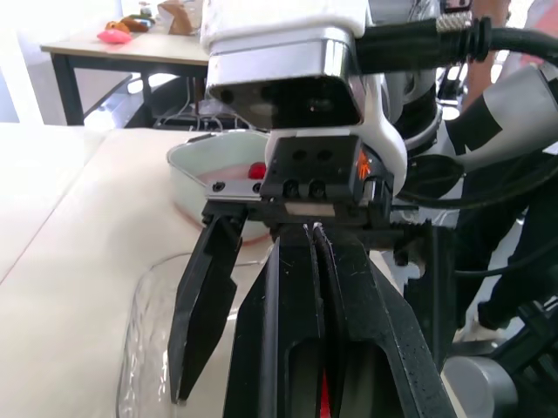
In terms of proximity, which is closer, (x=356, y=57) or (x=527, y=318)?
(x=356, y=57)

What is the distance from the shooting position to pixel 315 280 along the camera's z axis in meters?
0.066

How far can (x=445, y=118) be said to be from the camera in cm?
29.6

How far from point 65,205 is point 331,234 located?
0.445 metres

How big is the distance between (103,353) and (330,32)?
0.282m

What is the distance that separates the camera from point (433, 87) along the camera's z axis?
24.1cm

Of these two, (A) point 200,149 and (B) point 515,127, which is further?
(A) point 200,149

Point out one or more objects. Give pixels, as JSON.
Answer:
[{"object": "colander", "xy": [187, 166]}]

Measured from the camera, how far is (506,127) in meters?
0.269

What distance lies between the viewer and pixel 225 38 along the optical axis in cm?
9.4

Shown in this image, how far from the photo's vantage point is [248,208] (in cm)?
15.5

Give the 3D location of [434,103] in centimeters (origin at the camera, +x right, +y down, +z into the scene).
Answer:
(11.6, -7.9, 25.3)

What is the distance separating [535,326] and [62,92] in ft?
4.296

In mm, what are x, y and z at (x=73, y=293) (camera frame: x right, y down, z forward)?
(-190, 78, 314)

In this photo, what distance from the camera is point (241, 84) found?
0.303 ft

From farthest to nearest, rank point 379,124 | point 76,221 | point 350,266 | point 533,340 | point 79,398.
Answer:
point 533,340 → point 76,221 → point 79,398 → point 379,124 → point 350,266

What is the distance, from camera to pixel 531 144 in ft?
0.882

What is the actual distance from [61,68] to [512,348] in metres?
1.298
